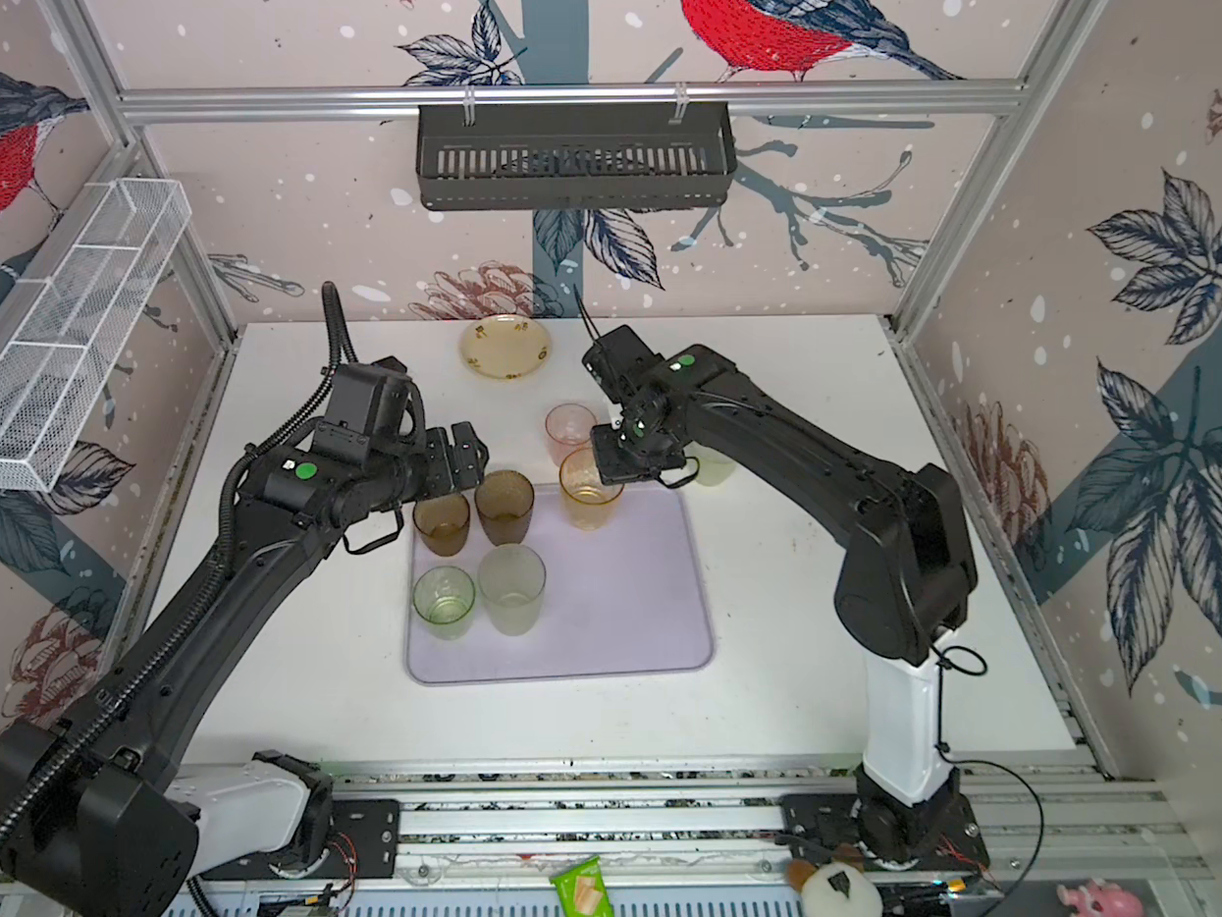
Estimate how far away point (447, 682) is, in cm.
84.5
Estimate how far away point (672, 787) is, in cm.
79.9
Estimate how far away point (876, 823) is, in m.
0.648
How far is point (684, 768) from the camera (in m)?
0.811
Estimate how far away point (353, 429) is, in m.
0.583
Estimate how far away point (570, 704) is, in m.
0.845
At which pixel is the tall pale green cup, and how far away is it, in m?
(512, 590), 0.907 m
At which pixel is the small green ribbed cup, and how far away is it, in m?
(444, 597), 0.905 m
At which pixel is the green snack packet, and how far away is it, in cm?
(584, 896), 70.0 cm
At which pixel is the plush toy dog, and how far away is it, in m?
(842, 900), 0.681 m
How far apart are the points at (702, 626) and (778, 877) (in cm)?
26.1
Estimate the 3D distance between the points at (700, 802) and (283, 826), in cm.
43.7
